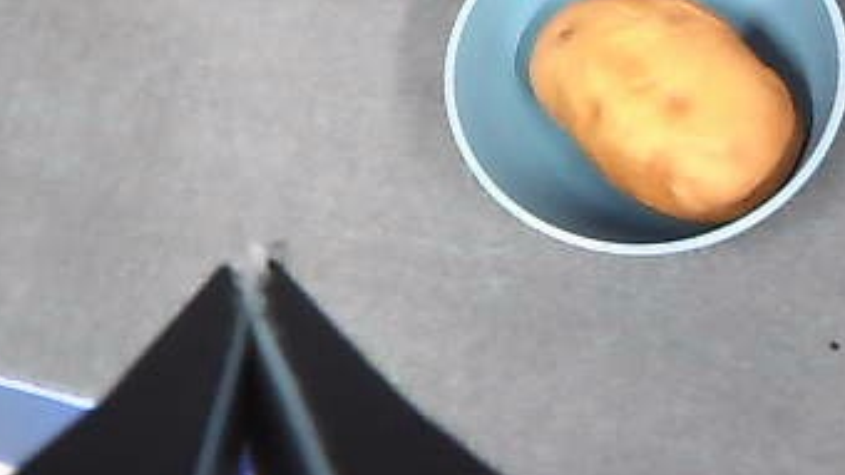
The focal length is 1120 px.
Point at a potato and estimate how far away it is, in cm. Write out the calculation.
Location: (644, 75)
Endpoints: (572, 6), (764, 197)
Size in the image = √((764 − 572)² + (197 − 6)²) = 271 px
Real size ≈ 8.5 cm
Distance from the camera = focal length × real size ÷ size in the image = 1120 × 8.5 ÷ 271 = 35.1 cm
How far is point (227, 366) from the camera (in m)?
0.104
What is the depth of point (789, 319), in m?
0.364
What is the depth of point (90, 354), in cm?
45.6
